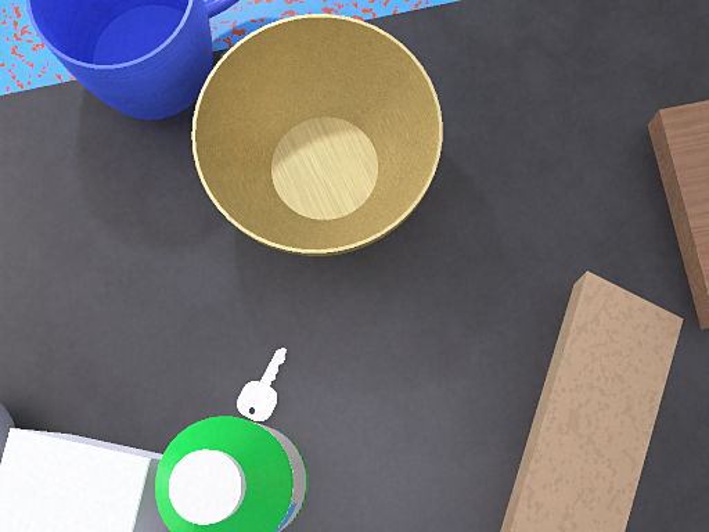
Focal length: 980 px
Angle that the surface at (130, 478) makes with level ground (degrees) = 0
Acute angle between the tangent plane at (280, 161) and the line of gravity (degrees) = 89
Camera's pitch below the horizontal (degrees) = 78
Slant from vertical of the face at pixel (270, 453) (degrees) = 32
